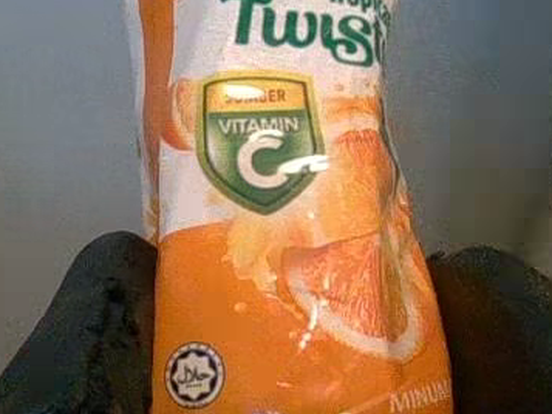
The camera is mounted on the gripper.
How far back from the lens is the bottle at x=283, y=235? No need to be exact. -> ~8 centimetres
